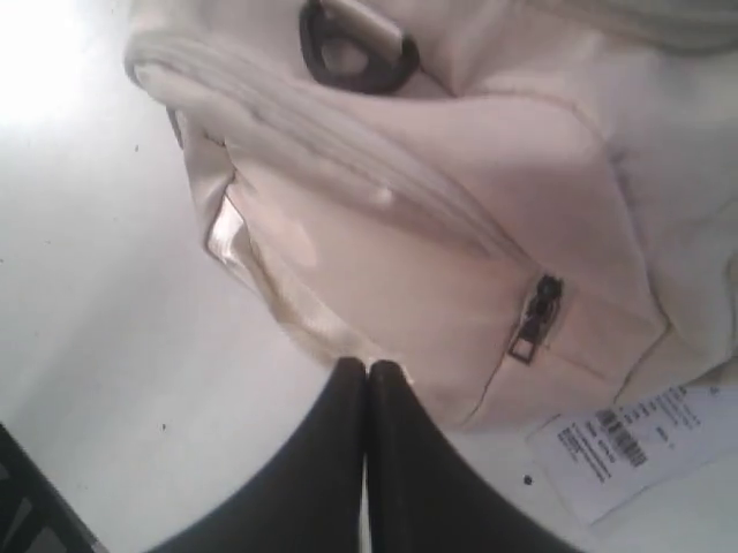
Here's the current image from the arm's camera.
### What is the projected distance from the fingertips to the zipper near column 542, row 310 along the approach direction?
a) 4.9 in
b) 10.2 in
a

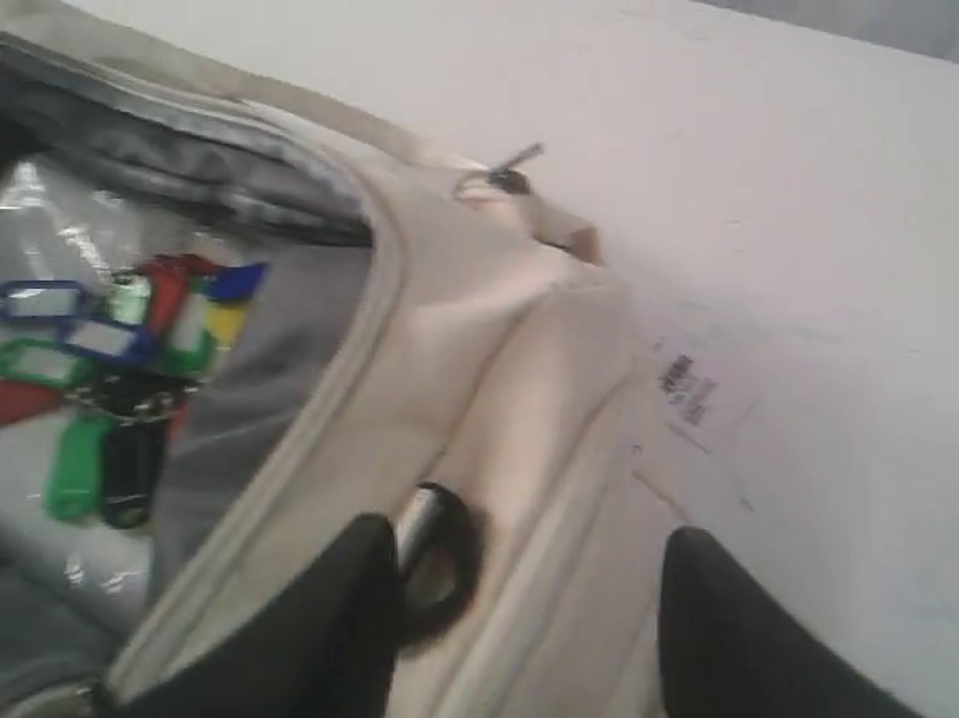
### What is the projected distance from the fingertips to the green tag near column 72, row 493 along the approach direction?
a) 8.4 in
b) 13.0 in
a

